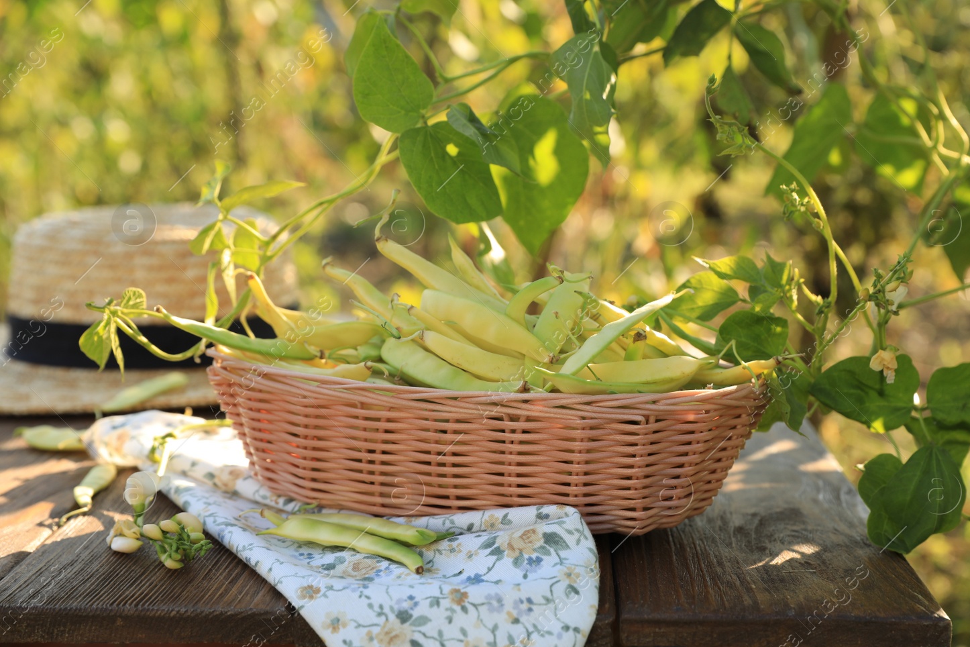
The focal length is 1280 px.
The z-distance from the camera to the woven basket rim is 71.9 cm.
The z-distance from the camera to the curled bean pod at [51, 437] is 97.0 cm.
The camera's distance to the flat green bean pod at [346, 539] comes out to 75.3 cm.
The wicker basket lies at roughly 73.7 cm from the camera.
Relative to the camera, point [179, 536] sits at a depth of 74.6 cm.
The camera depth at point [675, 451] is 73.6 cm.
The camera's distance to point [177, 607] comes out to 69.8 cm.
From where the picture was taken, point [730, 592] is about 72.2 cm away.
